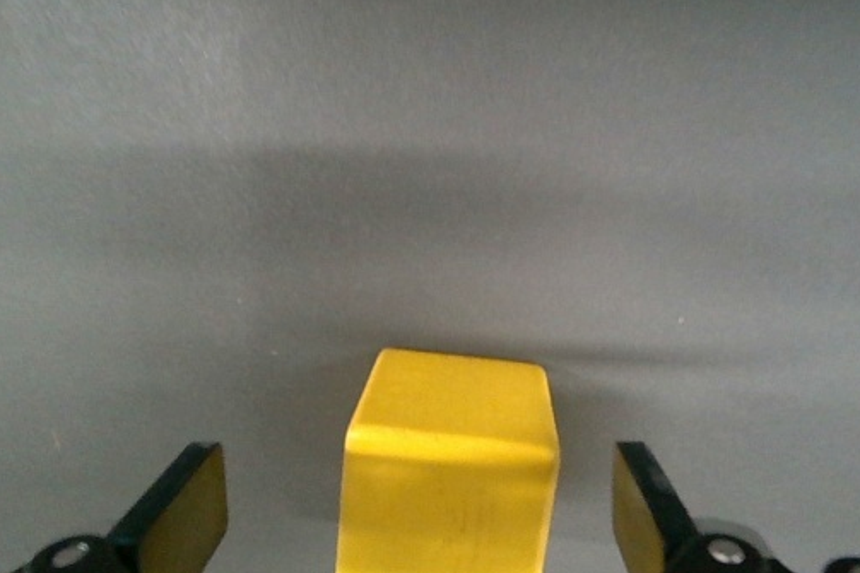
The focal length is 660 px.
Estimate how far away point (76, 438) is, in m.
0.21
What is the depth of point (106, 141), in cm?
19.1
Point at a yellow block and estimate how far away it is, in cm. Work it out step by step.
Position in the image: (450, 469)
Endpoints: (345, 475), (553, 501)
Size in pixels = sqrt((553 - 345)^2 + (501 - 475)^2) = 210 px
Physical size: about 4.8 cm
Distance = focal length * physical size / size in pixels = 660 * 4.8 / 210 = 15.1 cm
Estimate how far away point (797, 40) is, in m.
0.18
